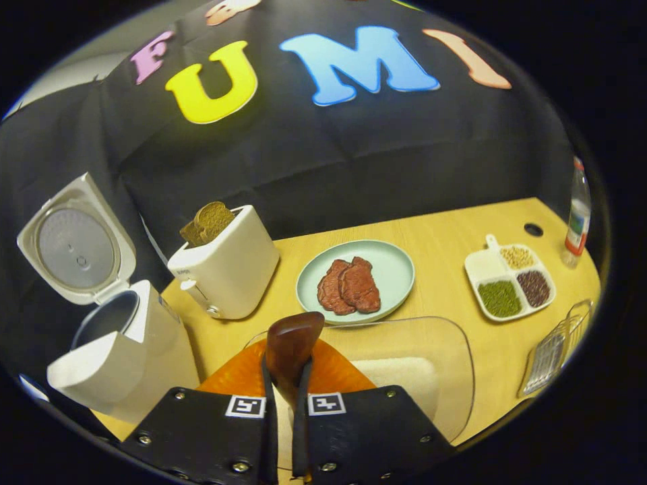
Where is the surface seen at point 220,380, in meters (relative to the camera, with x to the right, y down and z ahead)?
(-0.043, 0.072, 0.071)

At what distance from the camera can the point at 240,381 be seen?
74 millimetres

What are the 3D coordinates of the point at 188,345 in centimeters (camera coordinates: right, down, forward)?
(-21.1, 19.4, 26.2)

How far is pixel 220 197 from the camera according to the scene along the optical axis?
0.58 meters

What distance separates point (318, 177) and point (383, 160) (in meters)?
0.17

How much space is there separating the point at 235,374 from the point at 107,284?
1.244 ft

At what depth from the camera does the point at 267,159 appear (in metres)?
0.51

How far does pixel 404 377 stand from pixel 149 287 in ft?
1.21

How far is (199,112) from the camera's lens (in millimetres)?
432

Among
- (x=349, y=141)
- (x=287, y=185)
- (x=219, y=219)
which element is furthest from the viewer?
(x=287, y=185)

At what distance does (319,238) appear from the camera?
540 millimetres

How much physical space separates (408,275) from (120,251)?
459 millimetres

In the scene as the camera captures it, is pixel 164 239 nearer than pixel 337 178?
No

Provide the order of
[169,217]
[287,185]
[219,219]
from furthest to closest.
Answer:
[169,217] → [287,185] → [219,219]

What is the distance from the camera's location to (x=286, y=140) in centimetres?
48.0

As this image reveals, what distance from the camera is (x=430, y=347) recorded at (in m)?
0.22

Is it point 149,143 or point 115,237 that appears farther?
point 149,143

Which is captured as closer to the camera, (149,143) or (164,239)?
(149,143)

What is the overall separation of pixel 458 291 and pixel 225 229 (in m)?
0.39

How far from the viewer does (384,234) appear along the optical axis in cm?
47.0

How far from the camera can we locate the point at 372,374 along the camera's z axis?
0.20 m

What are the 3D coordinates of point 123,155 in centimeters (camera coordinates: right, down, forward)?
(-70.0, -37.7, 46.7)

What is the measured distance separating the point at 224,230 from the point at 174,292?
13.36 inches
